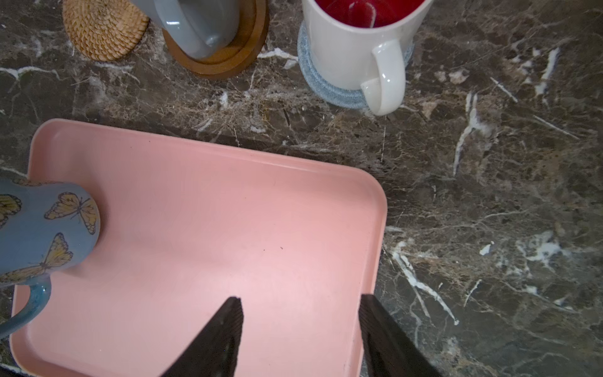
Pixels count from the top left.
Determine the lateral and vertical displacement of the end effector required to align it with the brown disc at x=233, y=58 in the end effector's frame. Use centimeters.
The sideways and vertical offset from the gripper's axis to the brown disc at x=233, y=58 is 6.3 cm to the left and 10.0 cm up.
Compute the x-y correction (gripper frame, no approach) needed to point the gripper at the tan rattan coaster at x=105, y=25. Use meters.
The sideways and vertical offset from the gripper's axis to the tan rattan coaster at x=105, y=25 is 0.210 m to the left and 0.132 m up.
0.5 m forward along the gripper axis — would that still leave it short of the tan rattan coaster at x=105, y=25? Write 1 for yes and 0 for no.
0
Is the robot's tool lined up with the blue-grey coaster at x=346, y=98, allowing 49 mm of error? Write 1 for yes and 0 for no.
0
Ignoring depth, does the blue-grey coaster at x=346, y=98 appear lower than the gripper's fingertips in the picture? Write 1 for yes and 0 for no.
0.
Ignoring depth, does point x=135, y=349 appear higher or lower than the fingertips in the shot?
In the shot, point x=135, y=349 appears lower than the fingertips.
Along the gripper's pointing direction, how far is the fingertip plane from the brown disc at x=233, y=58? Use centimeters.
Roughly 17.5 cm ahead of the tips.
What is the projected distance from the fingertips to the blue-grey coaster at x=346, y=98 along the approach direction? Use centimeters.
14.8 cm or so.
